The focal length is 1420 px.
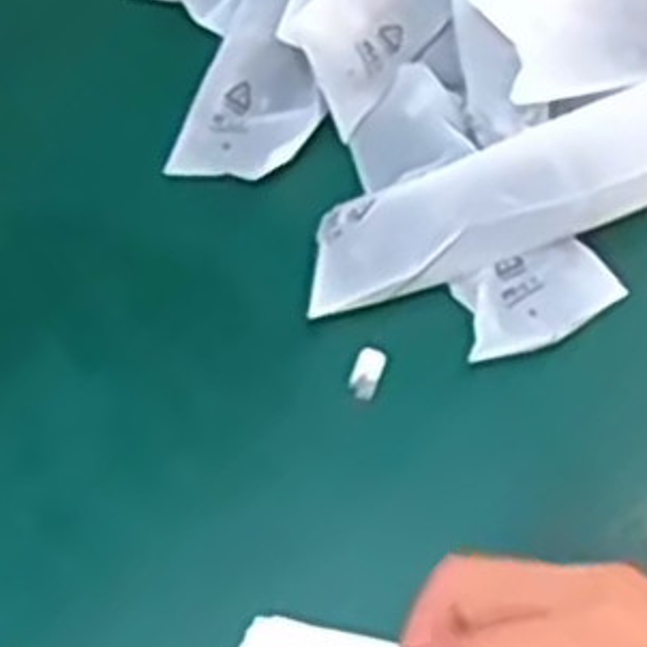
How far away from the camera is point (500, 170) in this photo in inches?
20.89

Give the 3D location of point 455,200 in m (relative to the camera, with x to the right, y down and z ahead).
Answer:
(0.050, -0.046, 0.535)

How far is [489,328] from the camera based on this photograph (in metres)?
0.550

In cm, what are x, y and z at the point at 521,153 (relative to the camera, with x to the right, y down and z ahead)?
(7.4, -6.4, 53.0)

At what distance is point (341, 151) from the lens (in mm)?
590

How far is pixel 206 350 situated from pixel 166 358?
0.65 inches

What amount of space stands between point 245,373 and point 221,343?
0.051 ft

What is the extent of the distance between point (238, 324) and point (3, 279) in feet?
0.325

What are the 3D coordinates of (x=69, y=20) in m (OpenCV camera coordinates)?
(-0.110, -0.131, 0.622)

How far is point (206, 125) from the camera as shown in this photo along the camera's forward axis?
1.914ft

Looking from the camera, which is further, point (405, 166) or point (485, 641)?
point (405, 166)

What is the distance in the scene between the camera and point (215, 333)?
57.1 centimetres

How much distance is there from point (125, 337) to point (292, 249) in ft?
0.248

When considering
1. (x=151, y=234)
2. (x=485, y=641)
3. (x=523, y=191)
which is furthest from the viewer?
(x=151, y=234)

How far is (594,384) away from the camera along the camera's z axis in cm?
55.7

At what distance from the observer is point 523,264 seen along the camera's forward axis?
1.801 feet

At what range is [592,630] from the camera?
15.48 inches

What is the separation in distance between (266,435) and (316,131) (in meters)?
0.127

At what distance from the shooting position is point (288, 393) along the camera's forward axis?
1.851ft

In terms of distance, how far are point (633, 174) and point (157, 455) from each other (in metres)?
0.212

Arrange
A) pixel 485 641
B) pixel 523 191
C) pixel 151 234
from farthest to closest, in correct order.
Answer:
pixel 151 234 → pixel 523 191 → pixel 485 641

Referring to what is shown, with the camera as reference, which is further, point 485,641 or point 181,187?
point 181,187
